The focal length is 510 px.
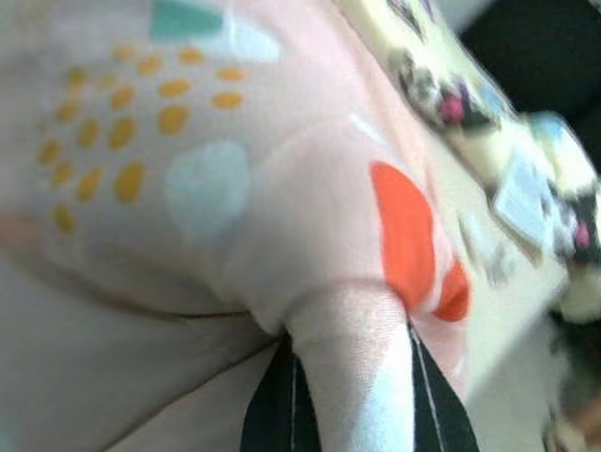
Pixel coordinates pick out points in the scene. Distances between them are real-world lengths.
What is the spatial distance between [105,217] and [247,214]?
0.125 ft

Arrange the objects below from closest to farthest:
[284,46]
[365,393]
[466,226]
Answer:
[365,393] < [284,46] < [466,226]

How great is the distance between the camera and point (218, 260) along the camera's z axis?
8.9 cm

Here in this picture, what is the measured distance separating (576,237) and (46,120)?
1055 mm

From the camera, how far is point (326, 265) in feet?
0.251

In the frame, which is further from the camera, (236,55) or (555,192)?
(555,192)

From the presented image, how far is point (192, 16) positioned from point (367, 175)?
8.3 centimetres

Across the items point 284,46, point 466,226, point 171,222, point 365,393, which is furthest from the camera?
point 466,226

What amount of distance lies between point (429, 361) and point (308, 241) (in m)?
0.026

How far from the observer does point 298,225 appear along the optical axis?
0.080m

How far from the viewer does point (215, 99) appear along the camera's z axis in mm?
104

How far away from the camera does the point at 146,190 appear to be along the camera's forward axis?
9.9cm

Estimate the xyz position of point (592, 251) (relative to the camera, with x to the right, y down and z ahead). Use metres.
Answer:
(0.593, 0.052, 1.005)

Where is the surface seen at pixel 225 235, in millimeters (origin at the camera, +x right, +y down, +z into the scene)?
(-13, 2, 88)

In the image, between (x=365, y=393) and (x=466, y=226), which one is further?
(x=466, y=226)

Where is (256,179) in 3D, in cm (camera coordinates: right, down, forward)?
(-0.8, -0.8, 8.8)

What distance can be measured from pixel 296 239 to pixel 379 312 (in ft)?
0.057

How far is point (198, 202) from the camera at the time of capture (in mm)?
91

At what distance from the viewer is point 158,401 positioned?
0.118m

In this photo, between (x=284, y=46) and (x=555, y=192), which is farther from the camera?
(x=555, y=192)

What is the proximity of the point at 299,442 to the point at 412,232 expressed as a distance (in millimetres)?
38

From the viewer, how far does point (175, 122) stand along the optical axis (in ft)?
0.339

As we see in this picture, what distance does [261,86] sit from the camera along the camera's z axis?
0.352 feet
